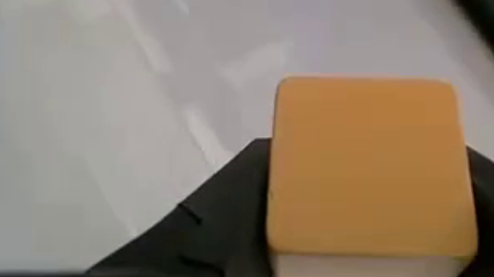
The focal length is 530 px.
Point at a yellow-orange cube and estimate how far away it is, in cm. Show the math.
Location: (368, 182)
Endpoints: (268, 187), (472, 193)
Apparent size = √((472 − 268)² + (193 − 187)²) = 204 px
True size ≈ 3.1 cm
Distance = focal length × true size ÷ apparent size = 530 × 3.1 ÷ 204 = 8.1 cm
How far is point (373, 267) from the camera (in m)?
0.081
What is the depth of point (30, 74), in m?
0.254
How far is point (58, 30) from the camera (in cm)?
26.5
